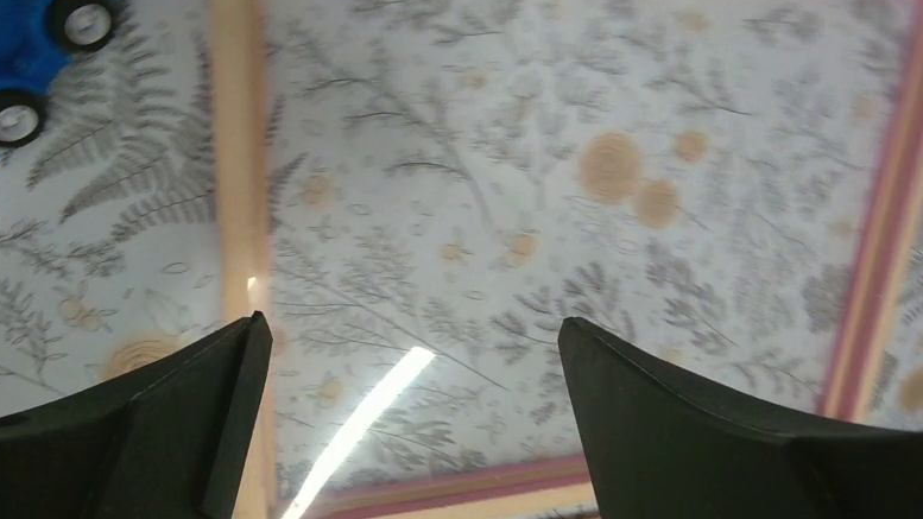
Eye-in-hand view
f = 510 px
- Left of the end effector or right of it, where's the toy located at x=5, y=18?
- left
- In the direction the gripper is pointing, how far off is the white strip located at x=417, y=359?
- ~2.3in
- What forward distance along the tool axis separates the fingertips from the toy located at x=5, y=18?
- ~3.9in
